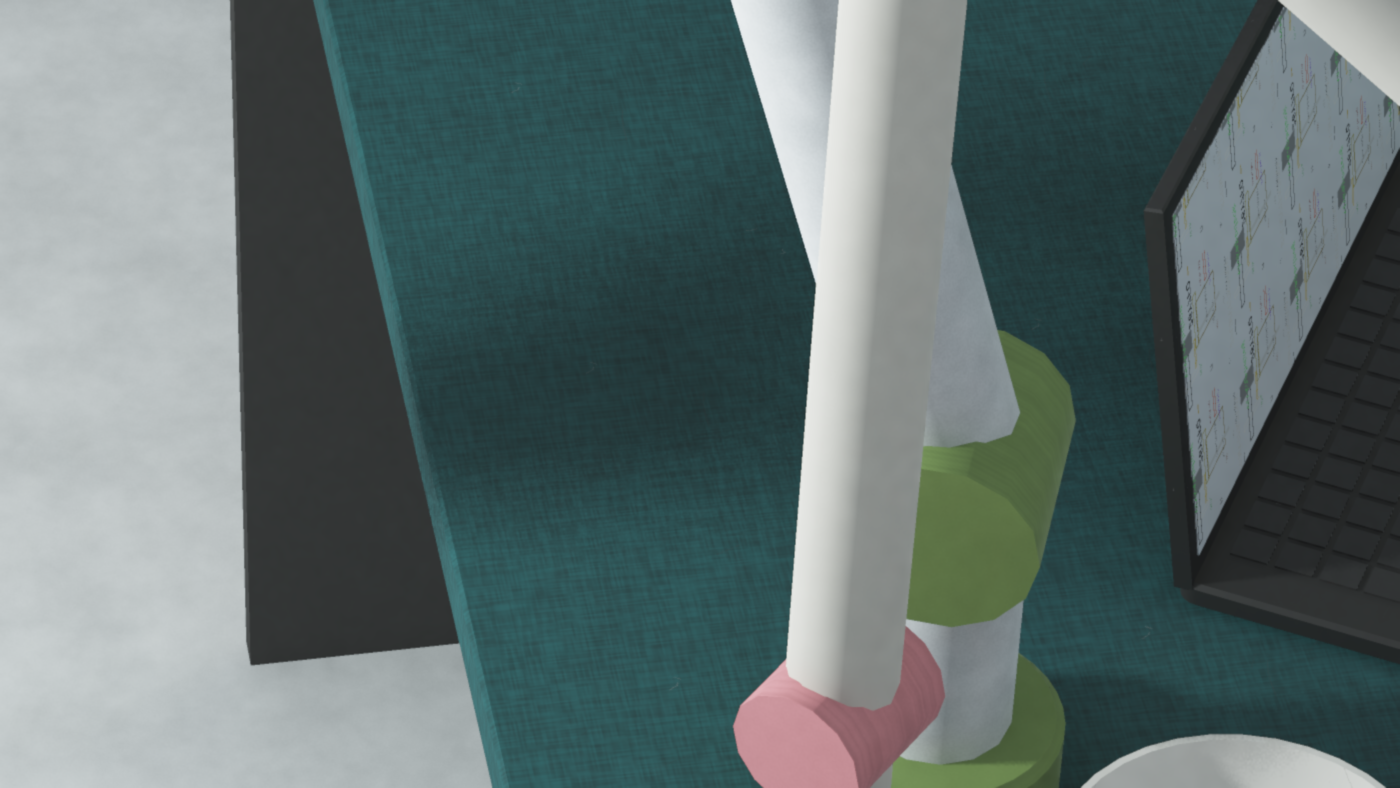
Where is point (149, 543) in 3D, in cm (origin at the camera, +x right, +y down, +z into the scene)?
(-32.4, 8.8, 333.7)

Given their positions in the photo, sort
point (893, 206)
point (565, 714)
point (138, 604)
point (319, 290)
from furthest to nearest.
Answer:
point (138, 604) → point (319, 290) → point (565, 714) → point (893, 206)

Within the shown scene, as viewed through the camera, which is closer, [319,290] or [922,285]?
[922,285]

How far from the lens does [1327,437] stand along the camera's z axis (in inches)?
93.68

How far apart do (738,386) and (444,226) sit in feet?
0.537

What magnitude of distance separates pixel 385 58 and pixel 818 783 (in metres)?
0.667

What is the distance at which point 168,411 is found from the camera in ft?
11.239

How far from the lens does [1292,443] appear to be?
2.377 meters

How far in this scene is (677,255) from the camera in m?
2.475

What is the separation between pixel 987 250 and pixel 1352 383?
0.180 m

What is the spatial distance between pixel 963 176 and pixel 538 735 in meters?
0.403

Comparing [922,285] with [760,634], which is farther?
[760,634]

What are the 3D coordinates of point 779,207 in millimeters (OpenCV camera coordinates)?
(35, -82, 2502)

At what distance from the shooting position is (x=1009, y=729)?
87.01 inches

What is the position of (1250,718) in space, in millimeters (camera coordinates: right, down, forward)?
(220, 130, 2270)

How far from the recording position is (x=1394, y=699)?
7.482 feet

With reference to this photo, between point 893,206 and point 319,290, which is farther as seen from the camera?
point 319,290

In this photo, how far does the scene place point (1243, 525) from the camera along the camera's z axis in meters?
2.338

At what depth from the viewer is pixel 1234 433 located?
7.656 ft

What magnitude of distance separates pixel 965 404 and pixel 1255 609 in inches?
10.63

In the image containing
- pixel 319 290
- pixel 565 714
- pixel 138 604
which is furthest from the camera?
pixel 138 604

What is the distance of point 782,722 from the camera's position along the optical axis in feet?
6.543

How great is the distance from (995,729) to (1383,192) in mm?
421
